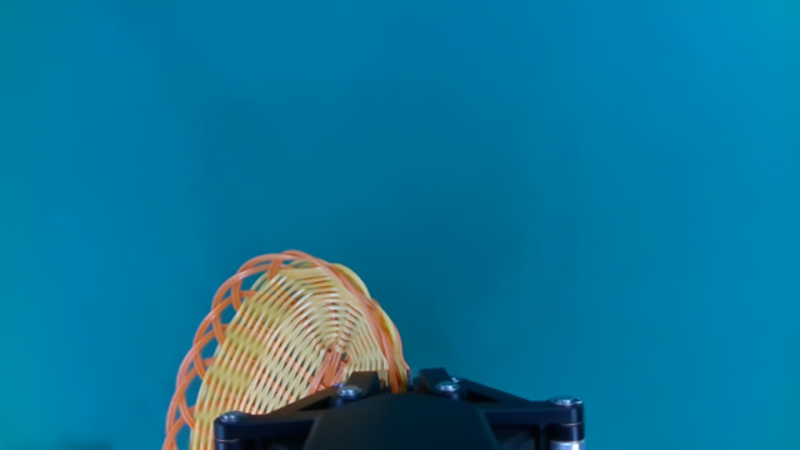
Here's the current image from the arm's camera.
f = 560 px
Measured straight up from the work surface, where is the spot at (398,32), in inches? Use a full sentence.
Measured up from the work surface, the spot at (398,32) is at 0.0 inches.
